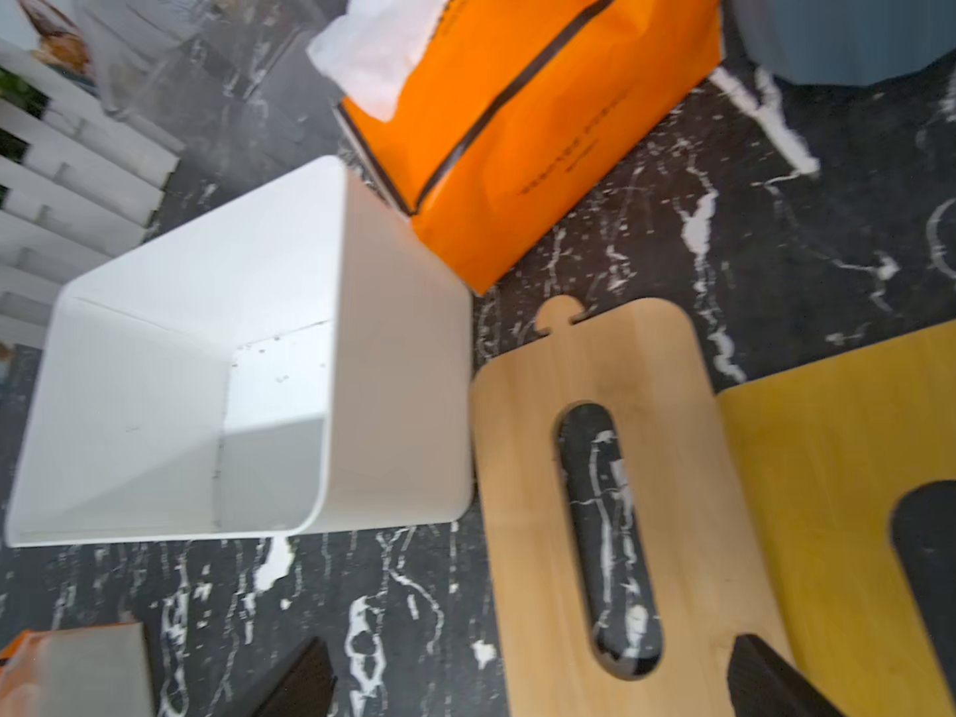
how far up or down should you move the gripper, in its own frame, to line up on the white tissue seen at (371, 48) in centimetres? A rough figure will do. -> 13 cm up
In the tool frame, what's the up-or-down component of the offset to the orange pack seen at (538, 87) from the tool axis in centimetres? A rough figure will do. -> 11 cm up
Which way to the white tissue seen at (371, 48) from the tool tip, left or right? -> left
